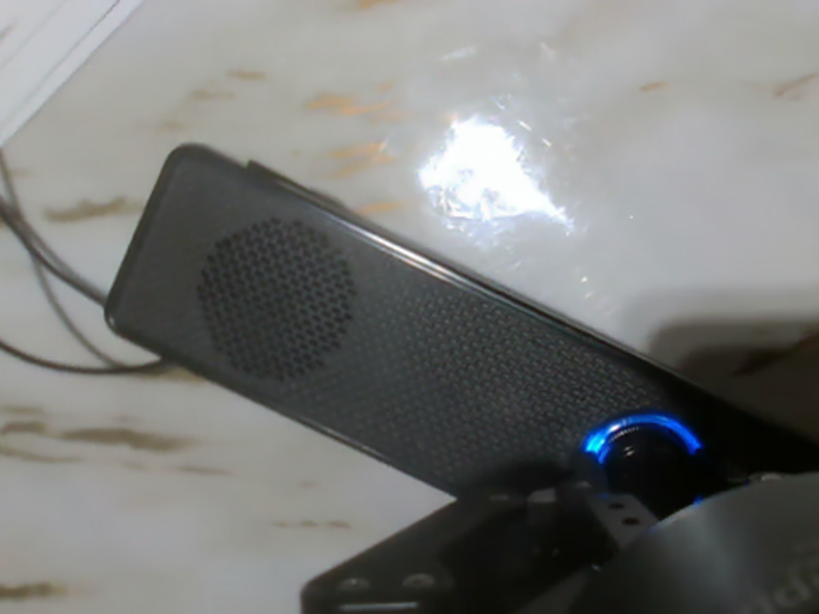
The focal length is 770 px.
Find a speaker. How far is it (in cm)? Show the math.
Location: (326, 341)
Endpoints: (428, 481), (515, 296)
Span in pixels = sqrt((515 - 428)^2 + (481 - 296)^2) = 204 px
True span: about 6.2 cm
Distance from the camera = focal length * true span / span in pixels = 770 * 6.2 / 204 = 23.4 cm
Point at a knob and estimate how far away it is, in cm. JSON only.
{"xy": [640, 444], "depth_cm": 21.7}
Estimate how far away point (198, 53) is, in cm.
27.1
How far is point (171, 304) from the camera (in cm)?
23.1
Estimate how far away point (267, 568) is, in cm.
28.6
